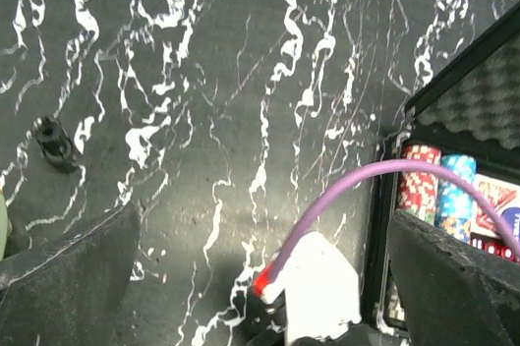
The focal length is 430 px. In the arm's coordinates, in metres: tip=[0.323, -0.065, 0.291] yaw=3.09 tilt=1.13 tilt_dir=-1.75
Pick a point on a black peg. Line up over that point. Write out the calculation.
Black peg: at (54, 142)
Going straight down, the gripper lands at: (190, 247)
Gap right in the picture ≈ -0.118 m
Gap up in the picture ≈ 0.080 m
Picture right, in the arm's axes = (cos(yaw), sin(yaw)) = (cos(3.09), sin(3.09)) = (-0.999, 0.052)
Picture up, in the arm's axes = (-sin(yaw), cos(yaw)) = (-0.052, -0.999)
Move = gap right * picture right + gap up * picture up = -0.118 * (-0.999, 0.052) + 0.080 * (-0.052, -0.999) = (0.114, -0.086) m
Goal = tip + move = (0.323, -0.065) + (0.114, -0.086) = (0.437, -0.151) m
Length of the move = sqrt(0.114^2 + (-0.086)^2) = 0.143 m
Lined up before moving (within 0.02 m)? 0.143 >= 0.02, so no
